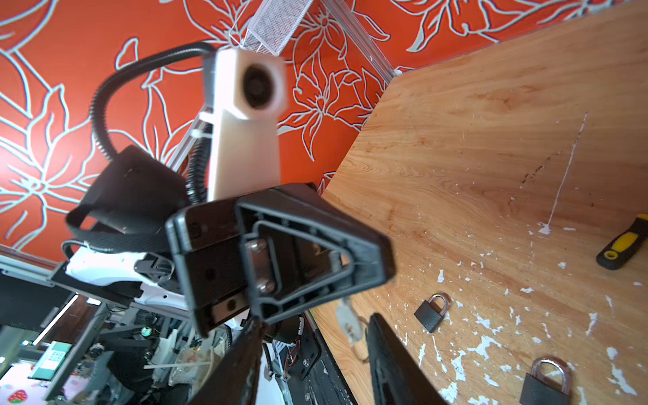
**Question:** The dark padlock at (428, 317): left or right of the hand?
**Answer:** Right

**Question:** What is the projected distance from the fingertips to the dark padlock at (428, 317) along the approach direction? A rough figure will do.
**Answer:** 0.16 m

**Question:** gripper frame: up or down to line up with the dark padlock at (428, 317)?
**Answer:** Down

